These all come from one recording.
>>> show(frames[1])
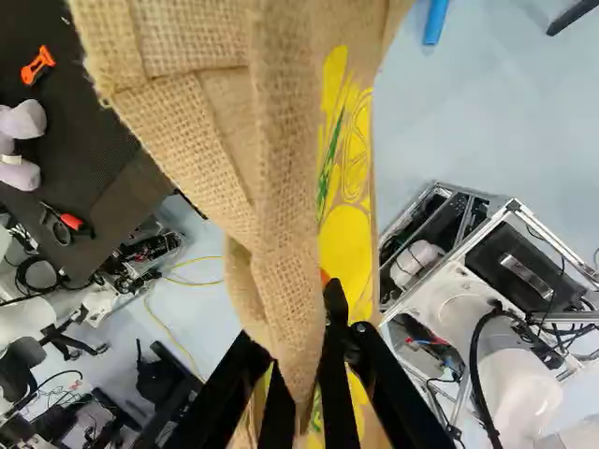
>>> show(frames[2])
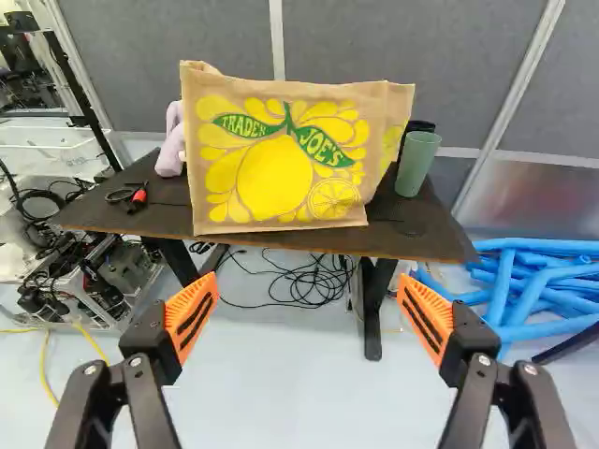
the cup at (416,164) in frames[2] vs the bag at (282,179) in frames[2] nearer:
The bag
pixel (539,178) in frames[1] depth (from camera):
93.2 centimetres
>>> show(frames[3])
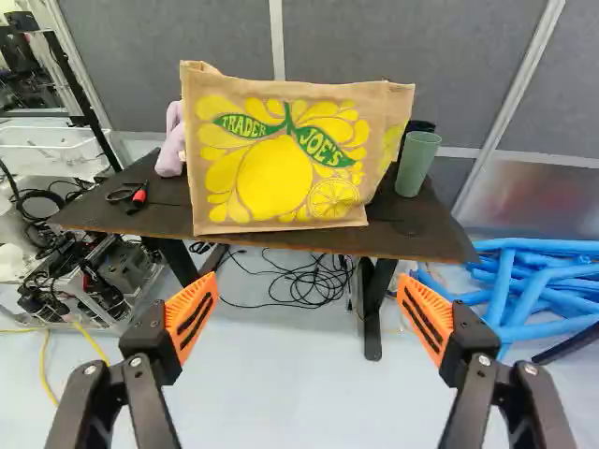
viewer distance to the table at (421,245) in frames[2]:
53.3 centimetres
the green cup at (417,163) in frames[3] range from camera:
63.0 centimetres
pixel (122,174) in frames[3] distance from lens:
72.6 centimetres
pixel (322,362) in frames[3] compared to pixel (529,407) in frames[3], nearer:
Pixel (529,407) in frames[3]
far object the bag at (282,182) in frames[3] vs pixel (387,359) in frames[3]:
Pixel (387,359) in frames[3]
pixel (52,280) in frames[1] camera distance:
83.8 centimetres
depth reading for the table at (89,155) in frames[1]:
53.0 centimetres
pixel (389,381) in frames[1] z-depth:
9.6 centimetres
